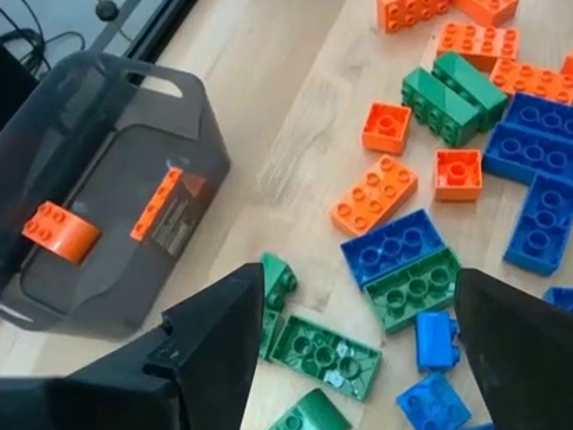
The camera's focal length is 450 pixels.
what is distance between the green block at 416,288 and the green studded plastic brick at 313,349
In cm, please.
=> 8.0 centimeters.
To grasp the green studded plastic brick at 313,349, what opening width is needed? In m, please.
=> 0.031 meters.
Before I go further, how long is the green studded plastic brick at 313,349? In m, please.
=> 0.067 meters.
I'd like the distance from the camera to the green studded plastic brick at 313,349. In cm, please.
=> 29.6 centimeters.
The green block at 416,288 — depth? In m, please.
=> 0.305 meters.
